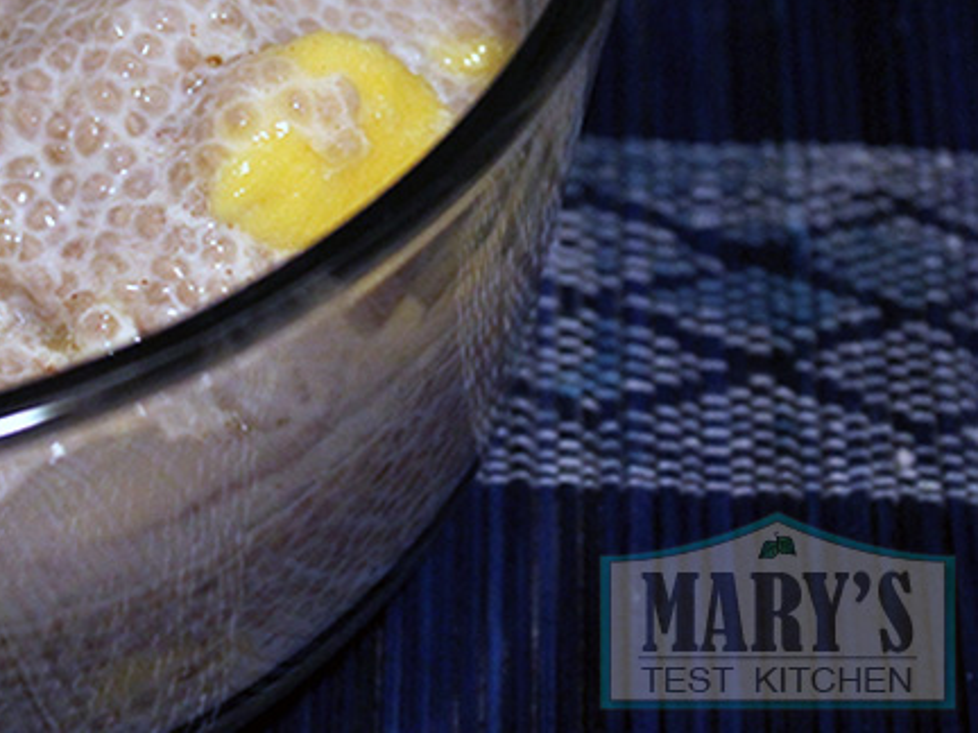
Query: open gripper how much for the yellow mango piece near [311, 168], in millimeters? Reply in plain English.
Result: The yellow mango piece near [311, 168] is roughly 23 millimeters across.
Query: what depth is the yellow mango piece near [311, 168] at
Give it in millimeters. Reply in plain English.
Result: The z-distance from the camera to the yellow mango piece near [311, 168] is 327 millimeters.
